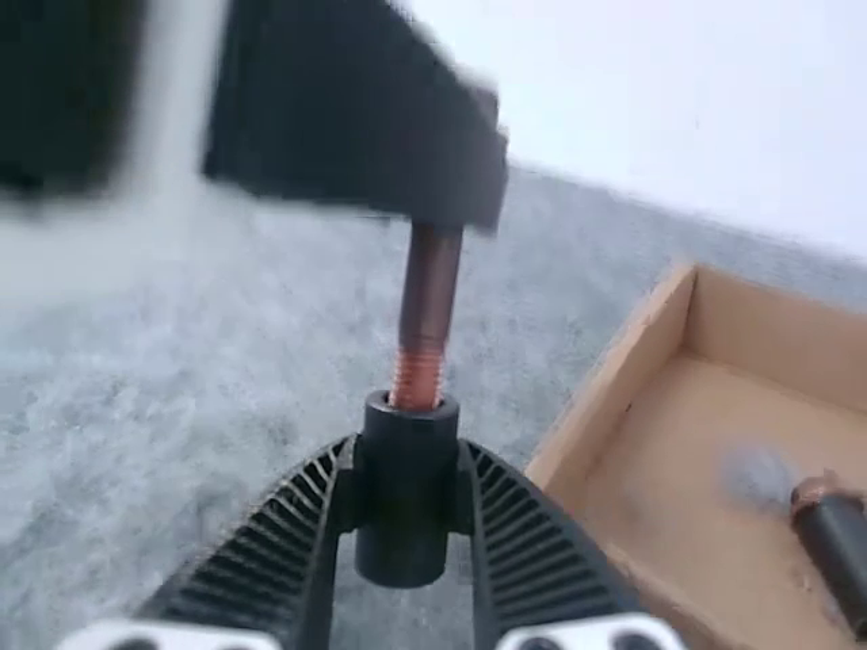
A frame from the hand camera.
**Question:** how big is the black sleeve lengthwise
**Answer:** 3.4 cm.

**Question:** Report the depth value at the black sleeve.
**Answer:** 11.2 cm.

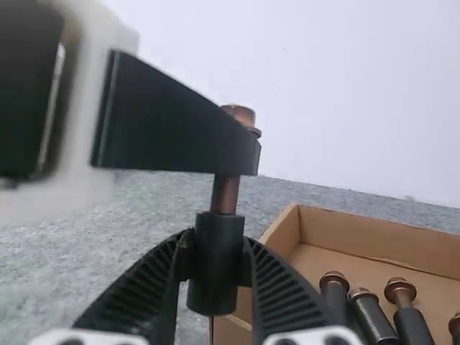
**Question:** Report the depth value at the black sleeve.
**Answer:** 11.4 cm.

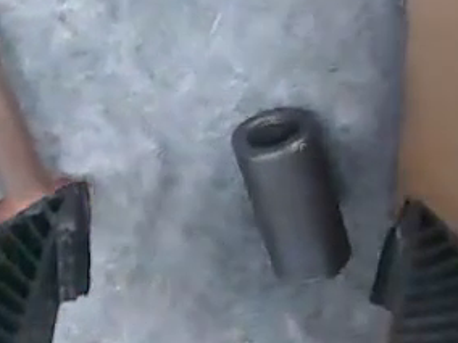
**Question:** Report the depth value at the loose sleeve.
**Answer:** 15.3 cm.

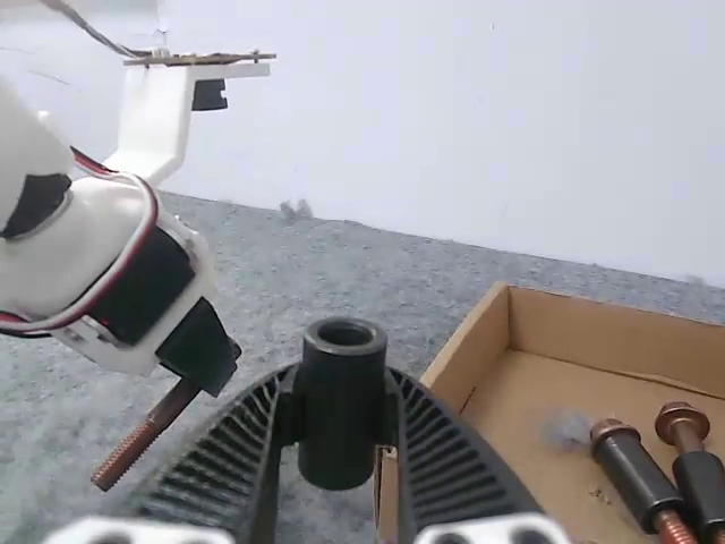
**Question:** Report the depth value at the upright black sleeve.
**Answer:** 10.8 cm.

